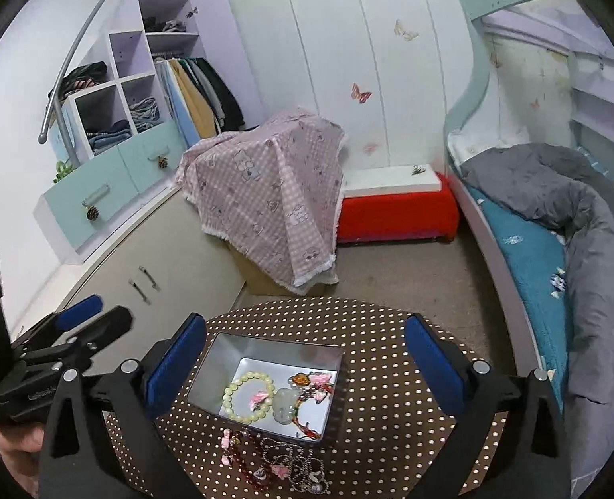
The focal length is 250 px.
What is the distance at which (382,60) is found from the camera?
103.6 centimetres

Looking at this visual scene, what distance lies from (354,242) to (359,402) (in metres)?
1.359

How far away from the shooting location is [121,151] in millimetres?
700

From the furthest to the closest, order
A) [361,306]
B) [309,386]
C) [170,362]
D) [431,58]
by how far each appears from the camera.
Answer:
[431,58], [361,306], [309,386], [170,362]

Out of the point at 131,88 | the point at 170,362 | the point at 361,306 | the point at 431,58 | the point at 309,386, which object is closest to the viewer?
the point at 170,362

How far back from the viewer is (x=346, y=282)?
1313mm

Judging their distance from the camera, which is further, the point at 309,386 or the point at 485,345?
the point at 485,345

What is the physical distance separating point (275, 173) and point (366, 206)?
0.620 meters

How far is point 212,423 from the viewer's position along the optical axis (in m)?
0.224

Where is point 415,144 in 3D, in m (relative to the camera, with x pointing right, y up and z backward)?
(0.670, 0.642, -1.316)

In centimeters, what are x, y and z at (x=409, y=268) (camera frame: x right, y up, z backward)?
(56.6, -10.3, -127.3)

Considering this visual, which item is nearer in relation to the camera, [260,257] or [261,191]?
[261,191]

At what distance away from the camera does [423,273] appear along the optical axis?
1.218m

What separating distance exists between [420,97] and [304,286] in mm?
1259

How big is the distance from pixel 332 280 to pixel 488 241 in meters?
0.767

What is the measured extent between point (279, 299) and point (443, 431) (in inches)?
46.36

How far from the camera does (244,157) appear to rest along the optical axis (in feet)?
2.828

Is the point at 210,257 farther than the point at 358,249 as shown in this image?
No

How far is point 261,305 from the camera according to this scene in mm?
362

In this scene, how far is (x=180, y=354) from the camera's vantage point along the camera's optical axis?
8.2 centimetres

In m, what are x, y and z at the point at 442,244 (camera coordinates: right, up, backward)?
(0.819, 0.031, -1.334)

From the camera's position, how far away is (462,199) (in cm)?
110.4

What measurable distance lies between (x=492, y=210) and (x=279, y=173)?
889 mm
